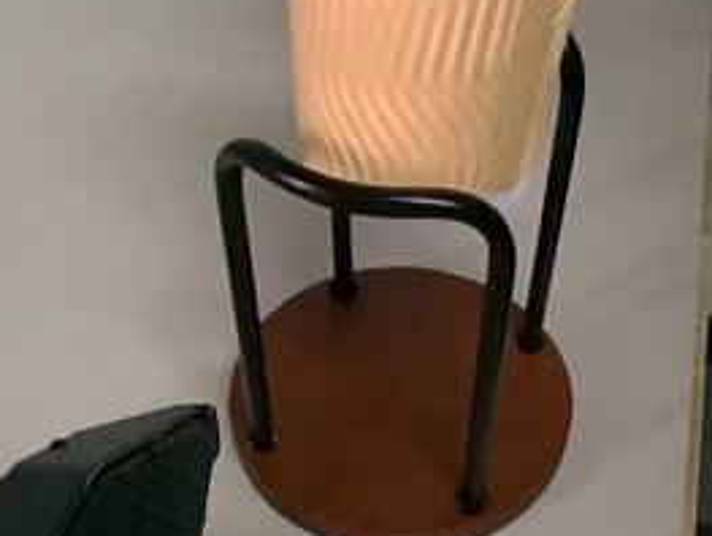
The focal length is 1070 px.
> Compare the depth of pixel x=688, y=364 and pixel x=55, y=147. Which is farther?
Pixel x=55, y=147.
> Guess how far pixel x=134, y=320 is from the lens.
About 35.8 cm.
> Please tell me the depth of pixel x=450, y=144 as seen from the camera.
About 24.2 cm.
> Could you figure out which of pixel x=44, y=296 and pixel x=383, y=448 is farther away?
Pixel x=44, y=296.
